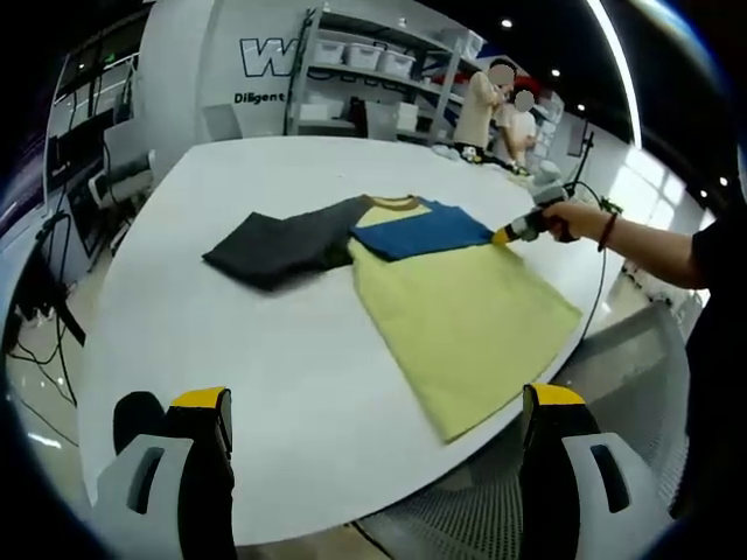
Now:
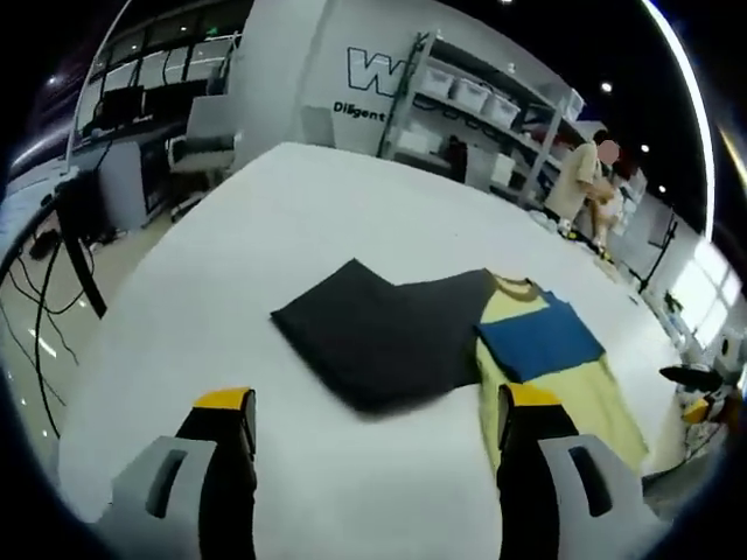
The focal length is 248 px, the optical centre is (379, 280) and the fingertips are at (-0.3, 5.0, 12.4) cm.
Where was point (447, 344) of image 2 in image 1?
[323, 244]
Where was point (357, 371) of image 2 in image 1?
[256, 267]
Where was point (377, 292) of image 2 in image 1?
[270, 226]
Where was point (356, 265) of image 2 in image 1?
[256, 215]
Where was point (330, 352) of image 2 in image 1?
[240, 265]
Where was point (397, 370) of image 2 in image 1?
[283, 261]
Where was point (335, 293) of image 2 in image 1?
[242, 234]
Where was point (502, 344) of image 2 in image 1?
[375, 239]
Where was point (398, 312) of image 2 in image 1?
[285, 234]
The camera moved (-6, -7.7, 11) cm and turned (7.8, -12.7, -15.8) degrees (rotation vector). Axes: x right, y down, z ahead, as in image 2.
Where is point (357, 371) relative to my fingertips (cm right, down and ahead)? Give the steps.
Same point in image 1: (256, 267)
Lens distortion: too large to triangulate
Estimated depth ≈ 18.0 cm
Right of the camera ≈ -1.6 cm
Down from the camera ≈ 7.0 cm
Offset = (right, down, depth) - fingertips = (-1.6, 7.0, 18.0) - (-0.3, 5.0, 12.4) = (-1.3, 2.0, 5.6) cm
Between the fingers? no
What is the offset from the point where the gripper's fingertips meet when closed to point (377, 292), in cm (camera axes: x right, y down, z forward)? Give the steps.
Same point in image 1: (270, 226)
Lens distortion: too large to triangulate
Estimated depth ≈ 27.2 cm
Right of the camera = (x - centre x) * depth / focal length = (377 - 379) * 27.2 / 248 = -0.2 cm
Down from the camera = (y - centre y) * depth / focal length = (292 - 280) * 27.2 / 248 = 1.3 cm
Offset = (right, down, depth) - fingertips = (-0.2, 1.3, 27.2) - (-0.3, 5.0, 12.4) = (0.1, -3.7, 14.8) cm
Between the fingers? no
